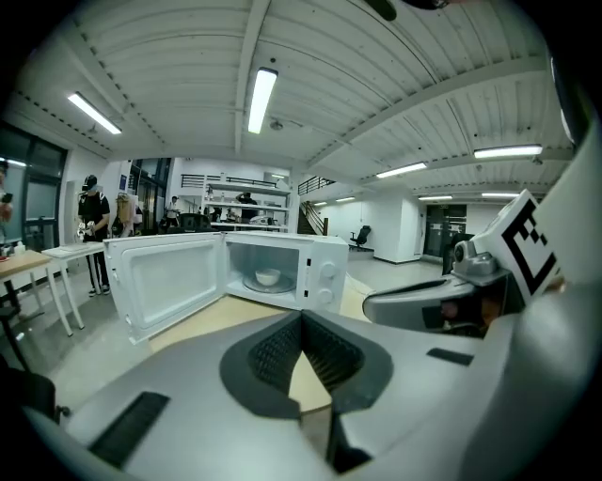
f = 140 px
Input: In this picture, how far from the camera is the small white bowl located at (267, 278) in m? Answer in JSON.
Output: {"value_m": 0.52}
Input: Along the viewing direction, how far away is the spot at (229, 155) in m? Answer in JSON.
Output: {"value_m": 2.91}
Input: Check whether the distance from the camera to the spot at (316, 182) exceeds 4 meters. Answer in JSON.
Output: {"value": true}
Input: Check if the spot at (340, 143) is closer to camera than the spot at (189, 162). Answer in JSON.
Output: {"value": true}
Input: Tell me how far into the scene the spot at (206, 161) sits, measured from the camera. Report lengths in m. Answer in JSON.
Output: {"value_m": 4.55}
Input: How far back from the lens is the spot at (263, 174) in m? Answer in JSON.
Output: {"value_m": 5.35}
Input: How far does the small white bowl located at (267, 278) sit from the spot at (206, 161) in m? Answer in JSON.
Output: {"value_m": 6.30}
